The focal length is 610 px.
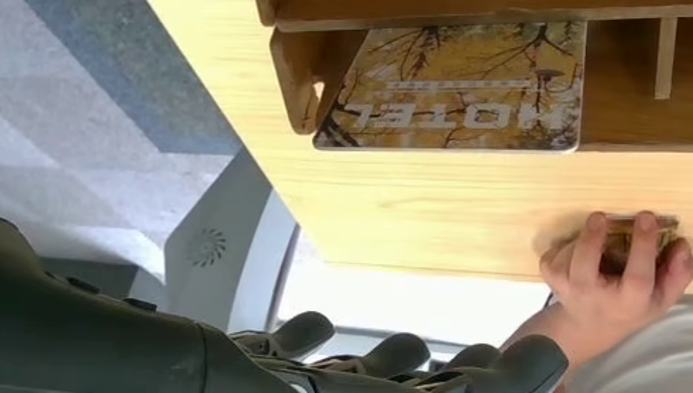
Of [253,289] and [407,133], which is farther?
[253,289]

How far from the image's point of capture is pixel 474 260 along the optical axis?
22.61 inches

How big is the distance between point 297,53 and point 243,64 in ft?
0.698

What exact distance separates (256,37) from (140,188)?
7.684 ft

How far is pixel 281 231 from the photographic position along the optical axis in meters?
1.542

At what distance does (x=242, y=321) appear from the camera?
1.389 meters

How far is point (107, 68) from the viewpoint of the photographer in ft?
6.228

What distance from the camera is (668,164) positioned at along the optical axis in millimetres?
398

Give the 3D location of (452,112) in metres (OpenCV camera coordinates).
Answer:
(0.023, -0.018, 0.129)

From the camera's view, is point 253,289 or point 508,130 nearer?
point 508,130

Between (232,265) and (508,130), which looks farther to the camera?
(232,265)

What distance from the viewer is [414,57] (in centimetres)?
14.9

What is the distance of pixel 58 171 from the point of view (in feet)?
8.441

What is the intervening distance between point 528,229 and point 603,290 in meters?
0.079

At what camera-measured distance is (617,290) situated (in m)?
0.480

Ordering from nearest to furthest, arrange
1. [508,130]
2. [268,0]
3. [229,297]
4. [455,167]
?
[508,130] → [268,0] → [455,167] → [229,297]

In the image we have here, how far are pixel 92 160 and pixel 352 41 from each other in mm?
2443

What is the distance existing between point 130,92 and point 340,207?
5.369 ft

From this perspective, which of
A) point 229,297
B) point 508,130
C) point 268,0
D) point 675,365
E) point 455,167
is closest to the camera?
point 508,130

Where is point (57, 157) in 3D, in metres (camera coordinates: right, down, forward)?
(-1.123, -0.150, 2.460)

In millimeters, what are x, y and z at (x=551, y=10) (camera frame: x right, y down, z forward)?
(50, -45, 145)

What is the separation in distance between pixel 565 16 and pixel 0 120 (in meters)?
2.518

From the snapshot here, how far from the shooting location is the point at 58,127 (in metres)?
2.269
